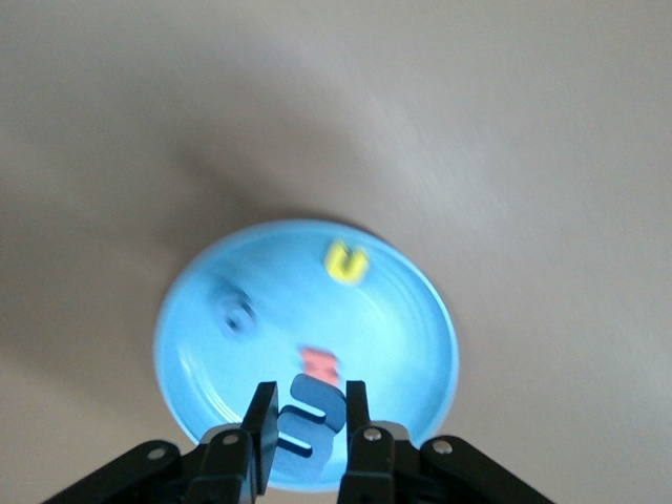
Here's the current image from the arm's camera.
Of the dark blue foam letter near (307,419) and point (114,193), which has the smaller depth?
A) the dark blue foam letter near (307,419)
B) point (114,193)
A)
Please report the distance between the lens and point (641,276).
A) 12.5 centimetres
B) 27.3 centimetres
B)
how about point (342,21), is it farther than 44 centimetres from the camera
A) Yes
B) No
B)
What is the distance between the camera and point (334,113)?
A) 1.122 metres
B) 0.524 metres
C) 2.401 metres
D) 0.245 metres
D)
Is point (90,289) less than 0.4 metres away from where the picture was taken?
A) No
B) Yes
B)
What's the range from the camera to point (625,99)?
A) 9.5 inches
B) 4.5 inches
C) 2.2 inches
A)
